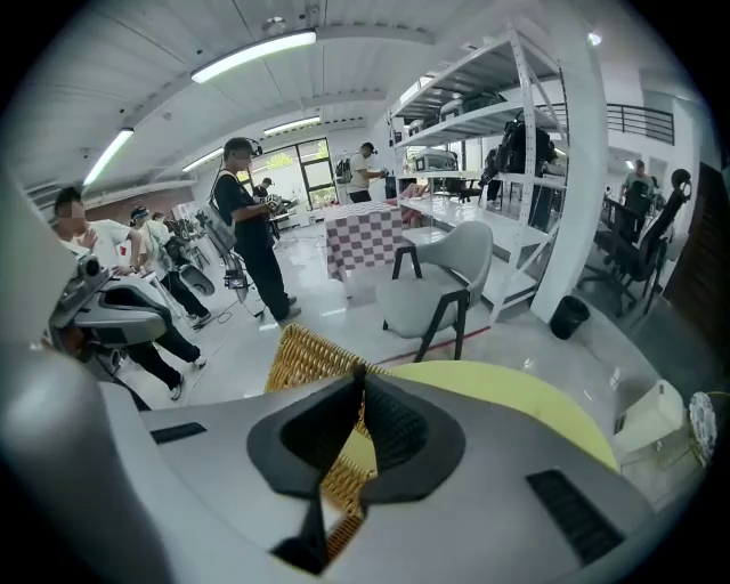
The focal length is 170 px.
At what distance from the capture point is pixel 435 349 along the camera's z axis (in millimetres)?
1111

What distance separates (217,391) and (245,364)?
317mm

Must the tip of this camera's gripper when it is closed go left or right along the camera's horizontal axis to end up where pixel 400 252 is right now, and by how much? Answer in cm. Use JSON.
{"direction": "right", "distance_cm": 21.7}

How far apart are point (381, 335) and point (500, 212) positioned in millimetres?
3866

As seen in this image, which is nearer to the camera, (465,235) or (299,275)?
(465,235)

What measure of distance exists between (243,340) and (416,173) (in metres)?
2.450

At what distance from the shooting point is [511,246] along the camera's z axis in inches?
34.69

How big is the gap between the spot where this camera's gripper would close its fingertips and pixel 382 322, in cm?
130.5

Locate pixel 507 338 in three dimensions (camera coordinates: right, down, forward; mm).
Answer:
(1042, 358, 1026)

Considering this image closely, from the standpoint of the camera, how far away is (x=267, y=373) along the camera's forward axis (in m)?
1.083

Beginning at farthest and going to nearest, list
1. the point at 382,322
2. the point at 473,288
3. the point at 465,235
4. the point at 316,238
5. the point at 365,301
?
the point at 316,238, the point at 365,301, the point at 382,322, the point at 465,235, the point at 473,288

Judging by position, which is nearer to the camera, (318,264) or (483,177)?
(483,177)

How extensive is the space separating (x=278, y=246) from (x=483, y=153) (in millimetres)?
7407

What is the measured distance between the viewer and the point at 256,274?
3.870ft

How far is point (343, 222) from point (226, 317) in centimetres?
171.7

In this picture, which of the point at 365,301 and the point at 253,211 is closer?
the point at 253,211

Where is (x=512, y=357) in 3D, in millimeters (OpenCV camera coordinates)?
(999, 461, 906)

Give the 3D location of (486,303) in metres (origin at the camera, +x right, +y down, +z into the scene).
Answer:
(1.073, 0.130, 1.331)

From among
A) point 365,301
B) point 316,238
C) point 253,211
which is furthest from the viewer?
point 316,238

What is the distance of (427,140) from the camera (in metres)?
1.551

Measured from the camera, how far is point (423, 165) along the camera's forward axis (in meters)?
1.528

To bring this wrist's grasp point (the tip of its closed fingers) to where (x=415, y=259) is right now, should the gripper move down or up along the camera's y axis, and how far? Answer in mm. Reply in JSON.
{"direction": "up", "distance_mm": 231}

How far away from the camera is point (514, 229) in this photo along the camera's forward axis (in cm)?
106.8

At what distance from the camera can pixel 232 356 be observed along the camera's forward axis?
4.022 feet

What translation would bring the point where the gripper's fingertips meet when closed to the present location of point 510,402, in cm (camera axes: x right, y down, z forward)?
(25.0, 13.5, 9.8)

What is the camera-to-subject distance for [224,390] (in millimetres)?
964

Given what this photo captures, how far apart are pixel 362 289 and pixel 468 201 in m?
2.600
